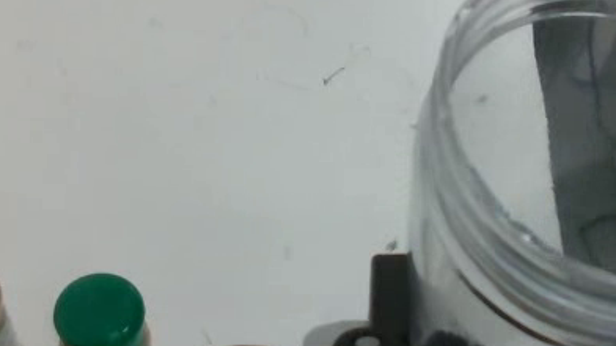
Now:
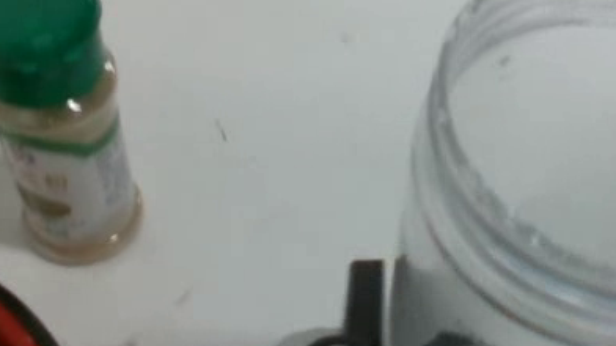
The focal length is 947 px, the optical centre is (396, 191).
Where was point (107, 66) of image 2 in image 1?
[146, 333]
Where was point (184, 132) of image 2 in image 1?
[181, 339]
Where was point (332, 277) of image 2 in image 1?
out of view
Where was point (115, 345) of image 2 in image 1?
out of view
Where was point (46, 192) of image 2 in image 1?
out of view
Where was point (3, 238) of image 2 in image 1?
out of view
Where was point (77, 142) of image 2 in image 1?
out of view
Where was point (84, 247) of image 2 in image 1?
out of view
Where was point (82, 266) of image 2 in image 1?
out of view
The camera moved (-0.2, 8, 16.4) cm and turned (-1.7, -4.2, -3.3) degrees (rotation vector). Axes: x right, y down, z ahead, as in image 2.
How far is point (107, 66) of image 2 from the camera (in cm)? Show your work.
Match in image 1: (146, 333)
Lens distortion: small
Corrected for the turn = (146, 333) rotated by (1.7, 4.2, 3.3) degrees = (213, 290)
Parallax in y = 290 - 66 = 224 px
Pixels from centre = 290 - 191 = 99 px
Depth = (focal length * move down - pixels from centre * move ahead) / parallax = (947 * 8 - 99 * 16.4) / 224 = (7576 - 1623.6) / 224 = 5952.4 / 224 = 26.6 cm
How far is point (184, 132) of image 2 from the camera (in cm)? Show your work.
Match in image 1: (181, 339)
Lens distortion: small
Corrected for the turn = (181, 339) rotated by (1.7, 4.2, 3.3) degrees = (246, 298)
Parallax in y = 298 - 132 = 166 px
Pixels from centre = 298 - 191 = 107 px
Depth = (focal length * move down - pixels from centre * move ahead) / parallax = (947 * 8 - 107 * 16.4) / 166 = (7576 - 1754.8) / 166 = 5821.2 / 166 = 35.1 cm
